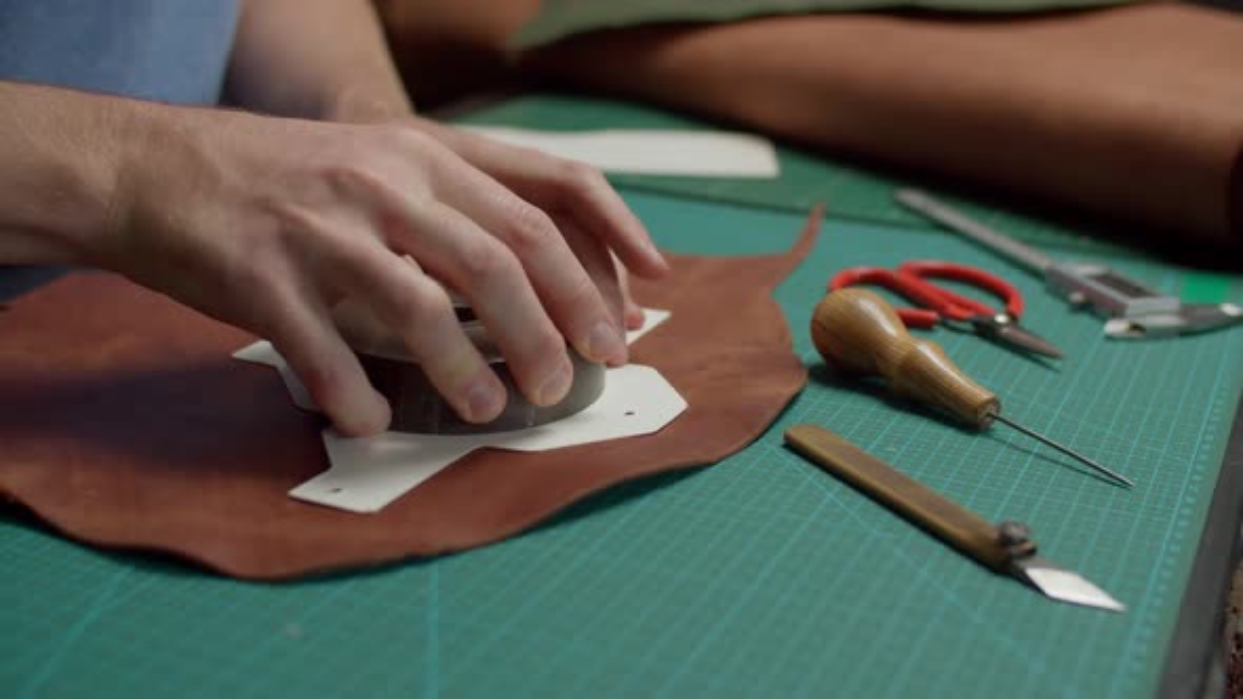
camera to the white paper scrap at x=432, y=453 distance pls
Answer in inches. 23.1 inches
